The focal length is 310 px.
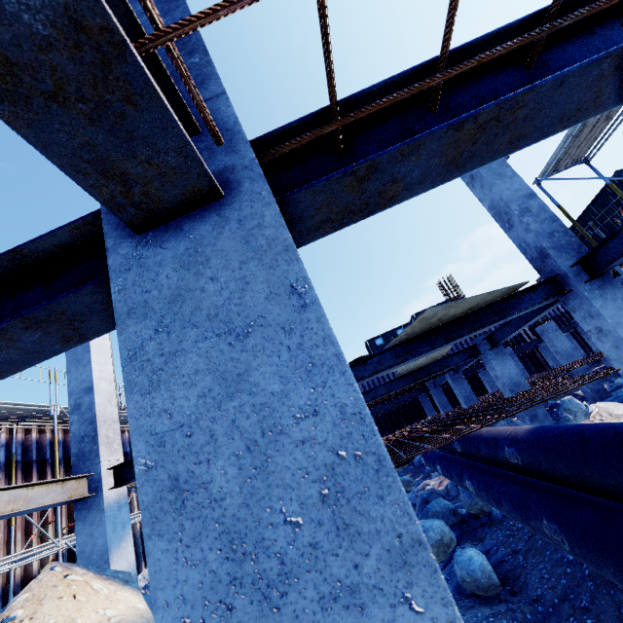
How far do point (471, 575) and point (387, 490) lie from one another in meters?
7.38

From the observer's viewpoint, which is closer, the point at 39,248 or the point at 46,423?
the point at 39,248

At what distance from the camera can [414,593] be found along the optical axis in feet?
2.00

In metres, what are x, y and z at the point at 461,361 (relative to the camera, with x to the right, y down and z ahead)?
(5.04, 1.68, 10.43)

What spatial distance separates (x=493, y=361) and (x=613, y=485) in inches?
312

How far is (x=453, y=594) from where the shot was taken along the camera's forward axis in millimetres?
5988

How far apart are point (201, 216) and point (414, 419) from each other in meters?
30.1

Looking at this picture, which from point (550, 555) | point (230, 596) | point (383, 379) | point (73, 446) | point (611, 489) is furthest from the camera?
point (383, 379)

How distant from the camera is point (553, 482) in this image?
479 centimetres

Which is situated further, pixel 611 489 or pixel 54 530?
pixel 54 530

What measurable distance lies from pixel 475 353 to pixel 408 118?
10.6 m

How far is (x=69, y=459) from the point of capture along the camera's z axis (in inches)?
466

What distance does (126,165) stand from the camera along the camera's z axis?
858 mm

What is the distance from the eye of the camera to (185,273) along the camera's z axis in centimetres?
98

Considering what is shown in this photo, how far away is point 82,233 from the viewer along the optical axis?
140 cm

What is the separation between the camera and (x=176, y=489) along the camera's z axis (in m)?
0.76

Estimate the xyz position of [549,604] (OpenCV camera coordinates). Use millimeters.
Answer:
(3638, 4472, 4762)

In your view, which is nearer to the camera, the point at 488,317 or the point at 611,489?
the point at 611,489

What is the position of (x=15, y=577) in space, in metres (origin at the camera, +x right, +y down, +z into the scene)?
(-8.39, 7.53, 8.81)

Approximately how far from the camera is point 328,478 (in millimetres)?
707

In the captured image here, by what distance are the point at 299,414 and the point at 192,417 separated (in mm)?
286

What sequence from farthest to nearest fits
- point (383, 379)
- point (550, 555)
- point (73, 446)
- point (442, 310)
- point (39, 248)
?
point (383, 379), point (73, 446), point (550, 555), point (442, 310), point (39, 248)

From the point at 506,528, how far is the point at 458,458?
163cm
